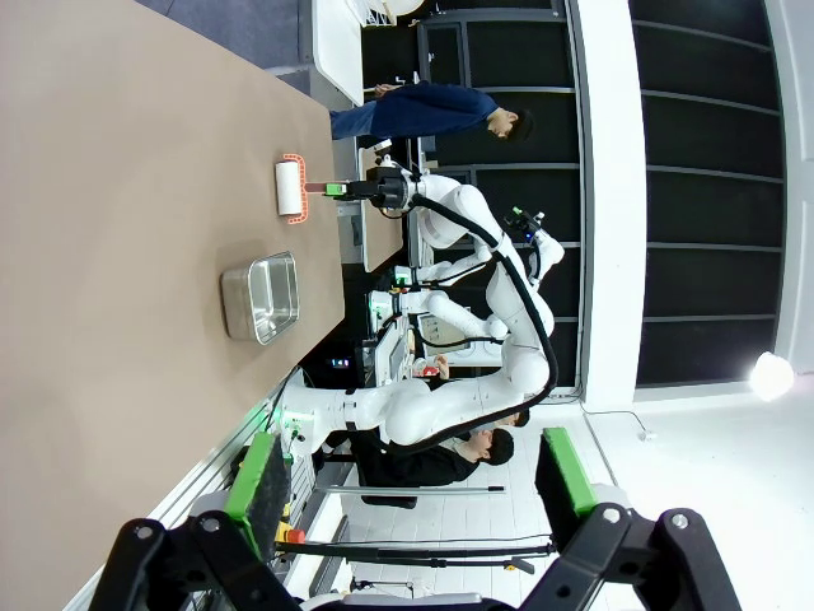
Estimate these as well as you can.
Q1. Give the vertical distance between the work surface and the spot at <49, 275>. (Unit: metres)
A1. About 0.000 m.

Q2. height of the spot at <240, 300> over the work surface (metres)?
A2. About 0.034 m.

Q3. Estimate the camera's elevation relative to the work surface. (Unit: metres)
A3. About 0.358 m.

